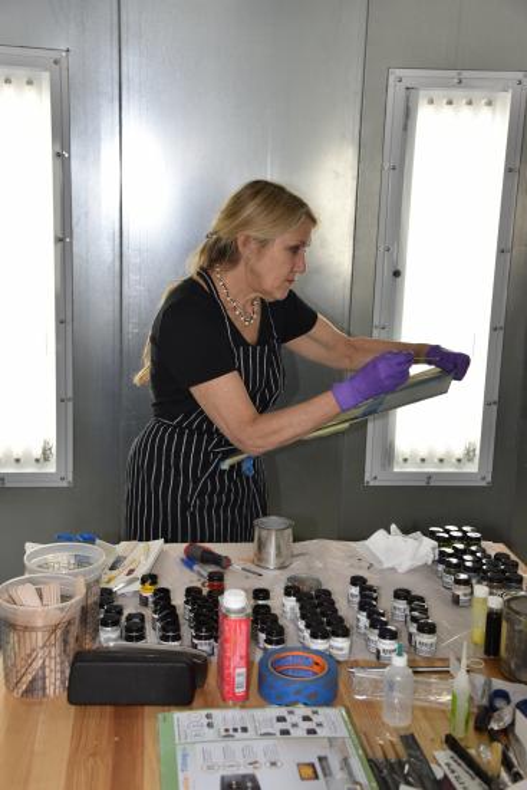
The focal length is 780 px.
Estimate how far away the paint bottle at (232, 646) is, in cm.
132.2
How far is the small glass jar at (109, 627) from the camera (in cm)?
149.8
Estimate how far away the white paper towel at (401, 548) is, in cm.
194.0
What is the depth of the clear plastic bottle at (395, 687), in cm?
132.1
